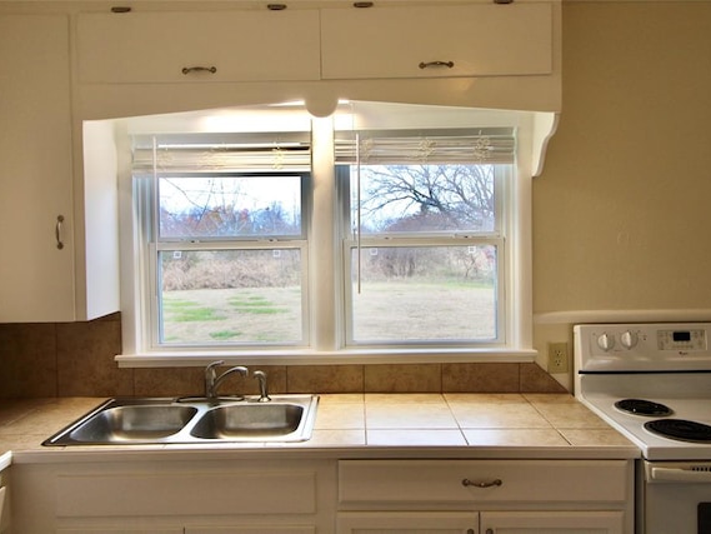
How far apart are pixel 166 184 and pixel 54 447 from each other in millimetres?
1063

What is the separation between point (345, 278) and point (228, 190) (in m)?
0.61

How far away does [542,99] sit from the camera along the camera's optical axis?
1.63m

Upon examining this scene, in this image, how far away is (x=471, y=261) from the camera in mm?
2026

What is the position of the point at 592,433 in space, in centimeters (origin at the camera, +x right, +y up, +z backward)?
(73, -52, -151)

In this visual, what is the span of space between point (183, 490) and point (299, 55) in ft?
4.71

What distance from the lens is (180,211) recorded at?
2019 mm

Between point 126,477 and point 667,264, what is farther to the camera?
point 667,264

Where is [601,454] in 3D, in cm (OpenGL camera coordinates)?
(71, -54, -141)

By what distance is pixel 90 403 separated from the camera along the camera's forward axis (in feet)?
6.09

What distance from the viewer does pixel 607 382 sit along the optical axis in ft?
6.10

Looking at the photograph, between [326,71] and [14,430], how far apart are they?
1.58 meters

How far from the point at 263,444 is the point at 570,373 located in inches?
49.1

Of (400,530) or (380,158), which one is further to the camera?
(380,158)

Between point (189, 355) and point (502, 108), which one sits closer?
point (502, 108)

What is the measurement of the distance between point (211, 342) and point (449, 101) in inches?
52.5

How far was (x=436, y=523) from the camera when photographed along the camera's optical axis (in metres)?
1.42

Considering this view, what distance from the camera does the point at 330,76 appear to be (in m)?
1.64

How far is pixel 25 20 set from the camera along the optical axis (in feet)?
5.30

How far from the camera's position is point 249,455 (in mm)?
1415

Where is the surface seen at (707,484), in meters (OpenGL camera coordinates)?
(0.99, -0.61, -1.38)
